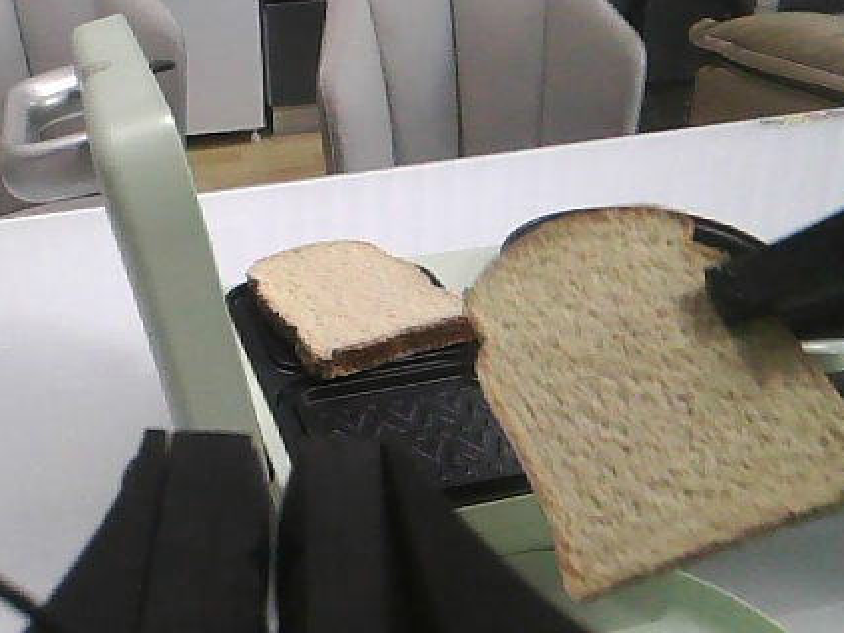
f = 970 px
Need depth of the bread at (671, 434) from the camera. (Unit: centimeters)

Depth: 33.7 centimeters.

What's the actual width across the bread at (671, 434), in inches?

Around 4.0 inches, I'd say.

